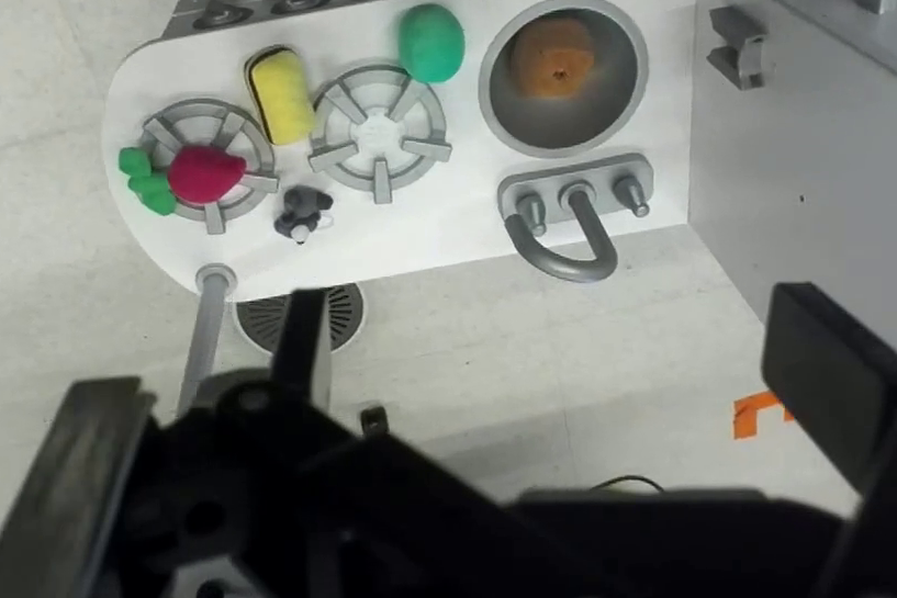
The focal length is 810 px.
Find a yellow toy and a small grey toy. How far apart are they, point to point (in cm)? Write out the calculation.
Yellow toy: at (282, 98), depth: about 71.3 cm
Small grey toy: at (301, 213), depth: about 81.9 cm
Offset across the image: about 9.9 cm
Depth offset = 81.9 - 71.3 = 10.6 cm
Distance = sqrt(offset across the image^2 + depth offset^2) = sqrt(9.9^2 + 10.6^2) = 14.5 cm
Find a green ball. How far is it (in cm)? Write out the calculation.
Position in the image: (432, 42)
Opposite edges: (431, 3), (431, 83)
Apparent size = 83 - 3 = 80 px
Actual size: about 7.0 cm
Depth = focal length * actual size / apparent size = 810 * 7.0 / 80 = 70.9 cm
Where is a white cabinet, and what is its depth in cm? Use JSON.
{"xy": [848, 123], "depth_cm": 54.7}
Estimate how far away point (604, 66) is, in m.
0.802
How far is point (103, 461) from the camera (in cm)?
10.1
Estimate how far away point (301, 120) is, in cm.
73.6
